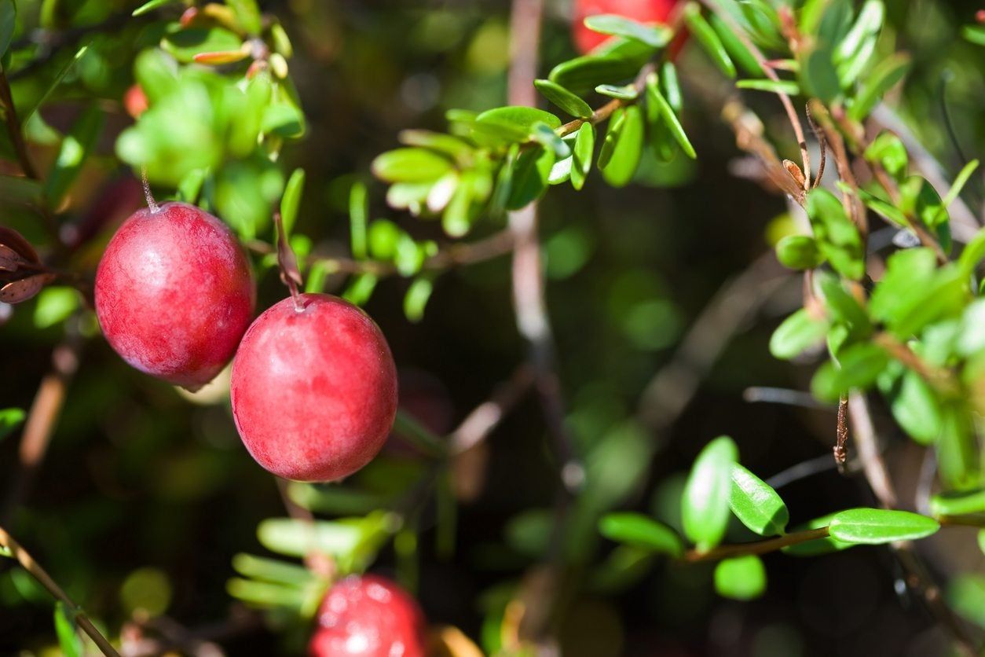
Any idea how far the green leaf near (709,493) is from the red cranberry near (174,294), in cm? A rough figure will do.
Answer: 5 centimeters
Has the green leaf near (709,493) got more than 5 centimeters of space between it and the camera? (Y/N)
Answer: Y
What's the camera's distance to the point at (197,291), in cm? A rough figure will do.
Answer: 10 centimeters
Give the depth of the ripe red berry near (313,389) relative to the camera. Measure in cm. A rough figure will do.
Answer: 10 centimeters
